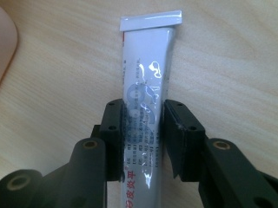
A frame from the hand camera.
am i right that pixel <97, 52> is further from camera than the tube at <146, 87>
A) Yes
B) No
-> A
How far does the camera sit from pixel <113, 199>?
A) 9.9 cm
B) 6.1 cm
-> A
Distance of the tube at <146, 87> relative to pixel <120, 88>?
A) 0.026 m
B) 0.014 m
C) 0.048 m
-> A
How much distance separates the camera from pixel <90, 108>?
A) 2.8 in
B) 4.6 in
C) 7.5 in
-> B
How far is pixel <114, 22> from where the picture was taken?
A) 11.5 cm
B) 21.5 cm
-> A
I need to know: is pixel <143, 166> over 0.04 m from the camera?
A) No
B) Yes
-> B
